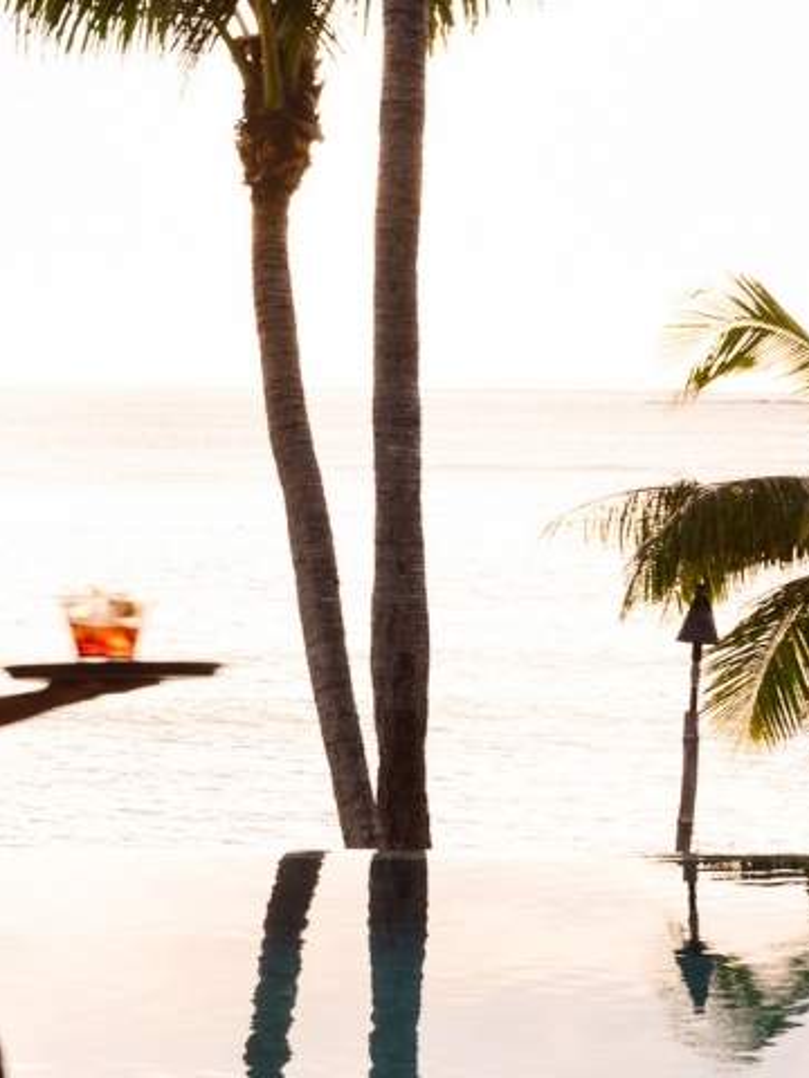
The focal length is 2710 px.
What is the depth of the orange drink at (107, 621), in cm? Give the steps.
Opposite edges: (62, 608), (143, 608)
True size ≈ 11.1 cm
Size in pixels = 143 - 62 = 81 px
Distance = focal length * true size / size in pixels = 2710 * 11.1 / 81 = 371.4 cm
